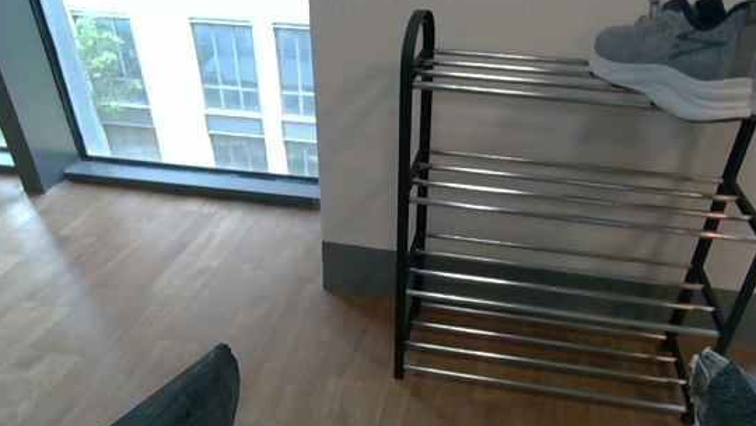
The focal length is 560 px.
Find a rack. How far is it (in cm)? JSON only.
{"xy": [492, 313], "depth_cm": 101.0}
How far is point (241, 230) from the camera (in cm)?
129.8
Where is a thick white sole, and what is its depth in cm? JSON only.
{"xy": [688, 98], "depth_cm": 54.6}
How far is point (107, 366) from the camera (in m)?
0.940
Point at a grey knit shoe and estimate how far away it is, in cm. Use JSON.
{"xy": [692, 63], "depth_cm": 53.2}
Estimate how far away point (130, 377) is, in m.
0.920
